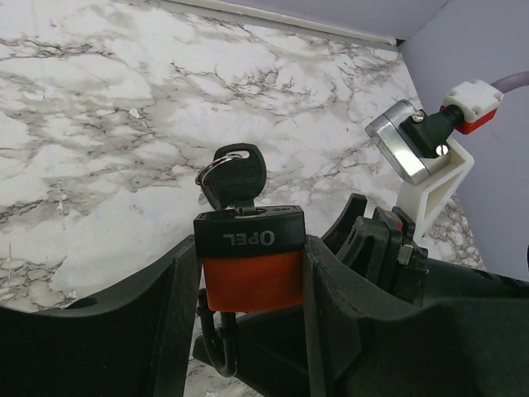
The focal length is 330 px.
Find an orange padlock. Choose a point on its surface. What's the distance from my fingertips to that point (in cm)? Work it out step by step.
Where the fingertips would meet: at (251, 243), depth: about 14.9 cm
Orange padlock: at (250, 286), depth: about 13.3 cm
Forward = object depth - fingertip depth = 13.3 - 14.9 = -1.6 cm
Right of the fingertips: about 0.0 cm
Down from the fingertips: about 1.6 cm
Straight-line distance = sqrt(forward^2 + right^2 + down^2) = sqrt((-1.6)^2 + 0.0^2 + 1.6^2) = 2.3 cm
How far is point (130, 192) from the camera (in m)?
0.308
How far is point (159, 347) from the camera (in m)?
0.081
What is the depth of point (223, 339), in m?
0.152
